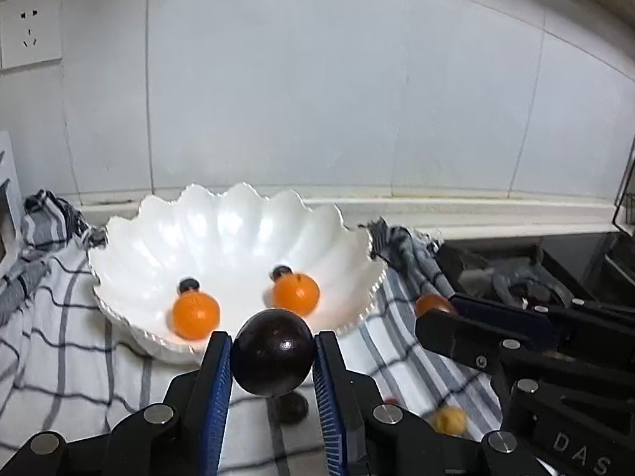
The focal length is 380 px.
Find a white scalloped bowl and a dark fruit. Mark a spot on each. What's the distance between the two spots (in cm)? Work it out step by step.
White scalloped bowl: pixel (226, 241), depth ≈ 46.8 cm
Dark fruit: pixel (274, 345), depth ≈ 10.7 cm
Difference across the image ≈ 6.5 cm
Depth difference = 46.8 − 10.7 = 36.1 cm
Straight-line distance = √(difference across the image² + depth difference²) = √(6.5² + 36.1²) = 36.7 cm
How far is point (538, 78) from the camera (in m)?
0.481
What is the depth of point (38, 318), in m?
0.329
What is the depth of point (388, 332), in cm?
37.0
